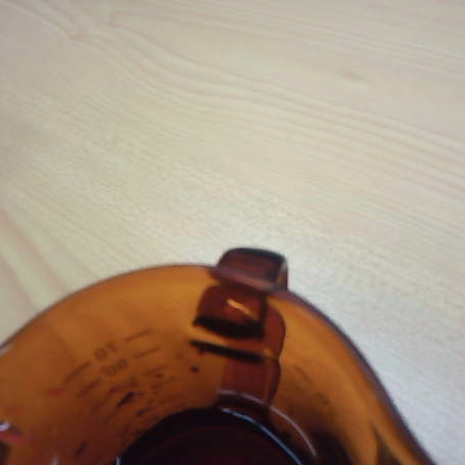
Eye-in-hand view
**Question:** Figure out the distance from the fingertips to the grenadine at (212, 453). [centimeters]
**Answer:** The distance separating the grenadine at (212, 453) from the fingertips is 1.4cm.

